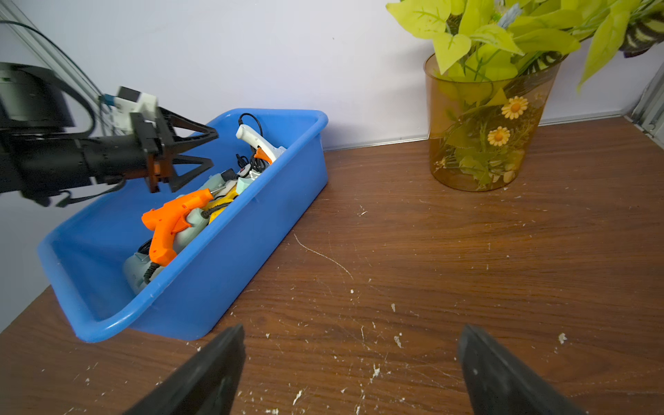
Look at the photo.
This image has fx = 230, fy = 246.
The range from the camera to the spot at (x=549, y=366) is 22.0 centimetres.
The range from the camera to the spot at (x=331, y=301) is 31.8 centimetres.
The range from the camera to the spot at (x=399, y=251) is 34.3 centimetres.
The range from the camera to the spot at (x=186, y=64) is 51.4 centimetres.
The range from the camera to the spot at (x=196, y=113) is 59.6 centimetres.
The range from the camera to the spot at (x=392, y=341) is 26.7 centimetres.
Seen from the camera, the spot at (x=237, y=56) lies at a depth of 48.0 centimetres.
